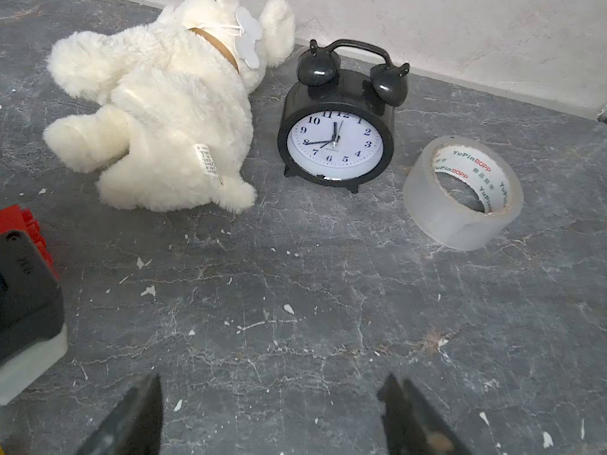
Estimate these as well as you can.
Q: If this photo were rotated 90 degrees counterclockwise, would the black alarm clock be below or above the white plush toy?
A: above
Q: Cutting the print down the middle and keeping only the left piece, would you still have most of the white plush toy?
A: yes
